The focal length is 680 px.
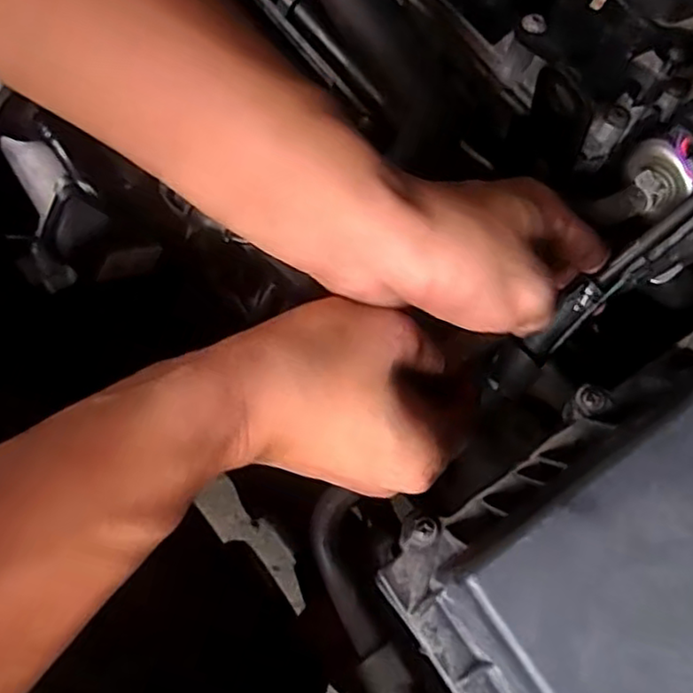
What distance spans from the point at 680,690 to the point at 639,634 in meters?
0.018

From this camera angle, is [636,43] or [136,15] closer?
[136,15]

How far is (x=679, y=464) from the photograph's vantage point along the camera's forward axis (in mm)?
212

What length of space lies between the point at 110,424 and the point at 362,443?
0.086 m

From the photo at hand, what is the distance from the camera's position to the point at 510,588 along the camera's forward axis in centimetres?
21.7

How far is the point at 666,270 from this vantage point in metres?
0.364

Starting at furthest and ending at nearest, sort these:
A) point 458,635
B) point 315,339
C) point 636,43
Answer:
point 636,43 > point 458,635 > point 315,339

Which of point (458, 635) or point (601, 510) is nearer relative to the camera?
point (601, 510)

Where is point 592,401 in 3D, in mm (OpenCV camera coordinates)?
(112, 24, 302)

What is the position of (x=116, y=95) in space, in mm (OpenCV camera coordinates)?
(-75, -83, 219)

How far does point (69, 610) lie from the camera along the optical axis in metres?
0.200

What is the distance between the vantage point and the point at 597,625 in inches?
8.27

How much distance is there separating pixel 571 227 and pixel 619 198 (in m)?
0.055

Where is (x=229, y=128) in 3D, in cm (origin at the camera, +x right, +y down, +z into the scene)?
(-3.8, -7.2, 21.9)

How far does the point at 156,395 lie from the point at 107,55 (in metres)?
0.109

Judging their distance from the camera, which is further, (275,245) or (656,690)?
(275,245)

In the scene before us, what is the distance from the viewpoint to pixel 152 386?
0.749 ft

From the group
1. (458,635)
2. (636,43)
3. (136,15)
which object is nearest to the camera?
(136,15)

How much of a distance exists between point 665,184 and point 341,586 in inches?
10.14

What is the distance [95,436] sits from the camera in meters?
0.215

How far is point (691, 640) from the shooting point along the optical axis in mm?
205

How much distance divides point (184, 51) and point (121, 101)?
0.028 m

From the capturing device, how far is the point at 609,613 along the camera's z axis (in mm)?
210
